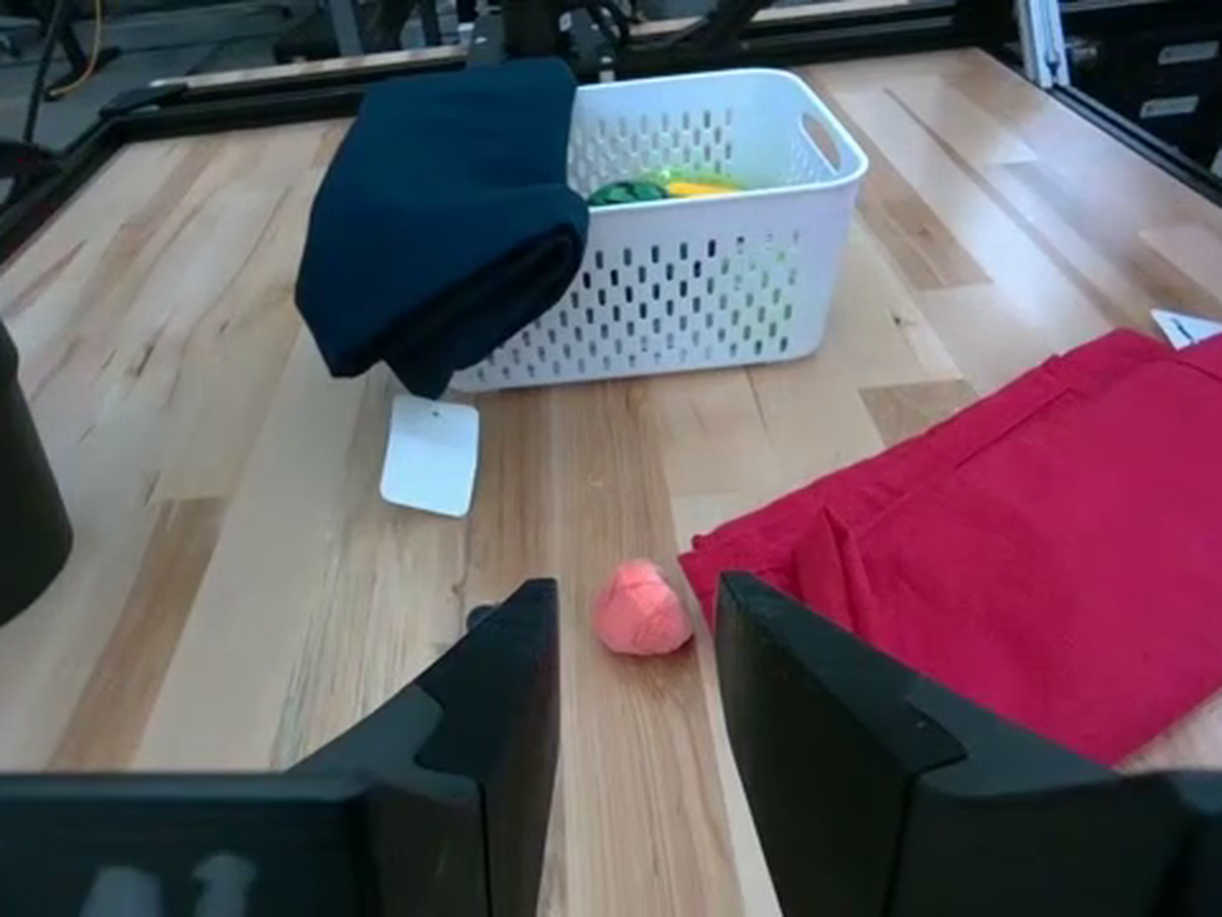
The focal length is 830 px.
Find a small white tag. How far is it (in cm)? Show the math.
Pixel: (426, 459)
Edge pixels: (386, 448), (477, 460)
Size in pixels = √((477 − 386)² + (460 − 448)²) = 92 px
Physical size ≈ 3.6 cm
Distance = focal length × physical size ÷ size in pixels = 830 × 3.6 ÷ 92 = 32.5 cm
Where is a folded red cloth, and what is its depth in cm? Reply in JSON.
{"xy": [1032, 546], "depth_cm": 26.7}
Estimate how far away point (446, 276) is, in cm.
29.2
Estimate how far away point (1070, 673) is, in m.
0.23
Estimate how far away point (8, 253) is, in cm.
54.5
